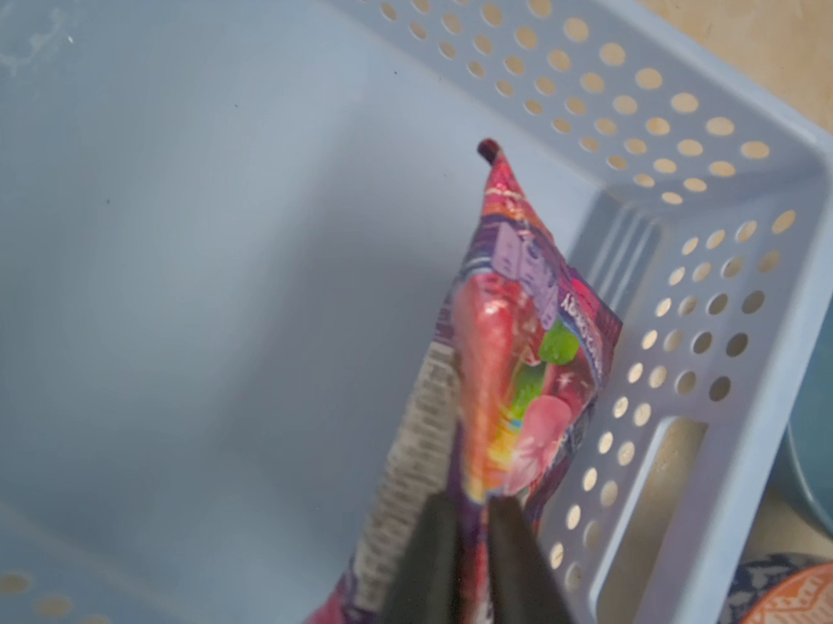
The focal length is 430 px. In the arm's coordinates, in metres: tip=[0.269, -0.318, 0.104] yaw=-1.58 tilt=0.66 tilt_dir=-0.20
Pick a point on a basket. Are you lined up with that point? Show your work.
Basket: at (179, 76)
Going straight down, the gripper lands at: (459, 504)
Error right in the picture ≈ -0.105 m
Error up in the picture ≈ 0.137 m
Picture right, in the arm's axes = (cos(yaw), sin(yaw)) = (cos(-1.58), sin(-1.58)) = (-0.009, -1.000)
Picture up, in the arm's axes = (-sin(yaw), cos(yaw)) = (1.000, -0.009)
Move = error right × picture right + error up × picture up = -0.105 × (-0.009, -1.000) + 0.137 × (1.000, -0.009) = (0.138, 0.104) m
New position = tip + move = (0.269, -0.318) + (0.138, 0.104) = (0.407, -0.214) m
Length of the move = √(0.138² + 0.104²) = 0.173 m
Lined up (within 0.02 m)? 0.173 ≥ 0.02, so no
